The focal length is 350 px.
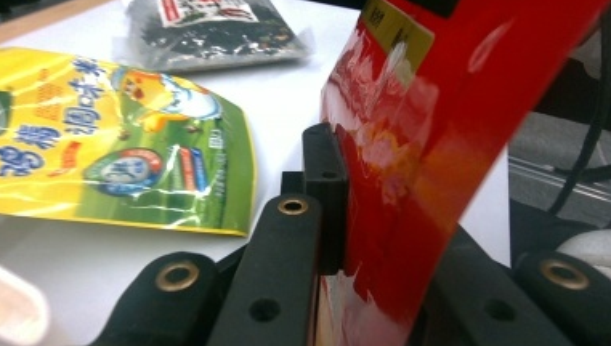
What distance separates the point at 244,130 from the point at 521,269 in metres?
0.223

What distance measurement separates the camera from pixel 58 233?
0.691 feet

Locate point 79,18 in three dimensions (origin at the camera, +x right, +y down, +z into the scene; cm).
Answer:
(-27.7, -19.0, 42.6)

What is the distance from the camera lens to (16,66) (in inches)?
8.66

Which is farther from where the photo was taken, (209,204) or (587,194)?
(587,194)

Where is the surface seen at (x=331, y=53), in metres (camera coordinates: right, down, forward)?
(0.030, -0.139, 0.401)

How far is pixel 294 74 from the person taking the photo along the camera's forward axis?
36.2cm

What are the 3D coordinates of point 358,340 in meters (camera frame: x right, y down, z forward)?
(0.012, 0.037, 0.076)

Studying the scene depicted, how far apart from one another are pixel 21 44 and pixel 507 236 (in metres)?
0.494

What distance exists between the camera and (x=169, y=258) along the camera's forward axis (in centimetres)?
6.5

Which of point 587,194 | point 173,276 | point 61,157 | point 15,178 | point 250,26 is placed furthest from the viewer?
point 587,194

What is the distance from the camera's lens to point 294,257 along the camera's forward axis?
63 millimetres

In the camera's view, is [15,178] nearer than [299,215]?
No

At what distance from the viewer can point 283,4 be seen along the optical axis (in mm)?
506

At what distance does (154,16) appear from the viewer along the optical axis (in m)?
0.388

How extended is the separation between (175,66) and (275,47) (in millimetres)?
99

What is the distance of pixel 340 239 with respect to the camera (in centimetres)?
8.7

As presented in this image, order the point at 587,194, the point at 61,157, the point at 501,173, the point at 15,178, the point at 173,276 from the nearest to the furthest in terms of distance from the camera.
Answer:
the point at 173,276 < the point at 15,178 < the point at 61,157 < the point at 501,173 < the point at 587,194

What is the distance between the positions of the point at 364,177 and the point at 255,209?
0.531ft

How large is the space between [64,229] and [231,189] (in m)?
0.103

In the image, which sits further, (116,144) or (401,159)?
(116,144)

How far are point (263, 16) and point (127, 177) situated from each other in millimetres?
271

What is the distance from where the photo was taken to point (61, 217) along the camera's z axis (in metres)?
0.175
